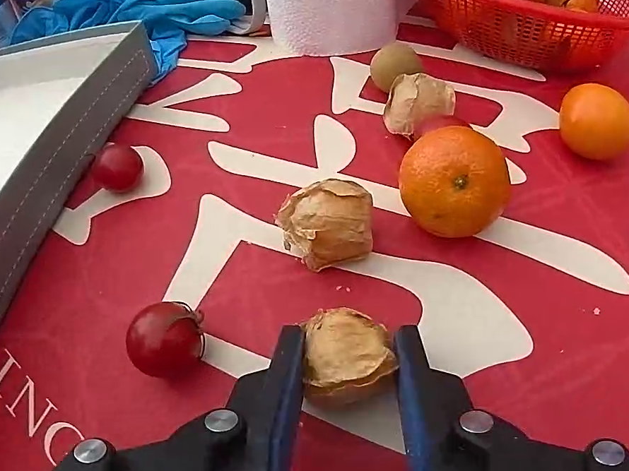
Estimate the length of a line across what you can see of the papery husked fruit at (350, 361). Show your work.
Actual size ≈ 2.6 cm
Opposite edges: (348, 308), (352, 403)
Size in the image = sqrt((352 - 348)^2 + (403 - 308)^2) = 95 px
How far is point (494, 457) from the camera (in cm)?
6.5
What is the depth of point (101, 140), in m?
0.192
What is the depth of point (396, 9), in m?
0.233
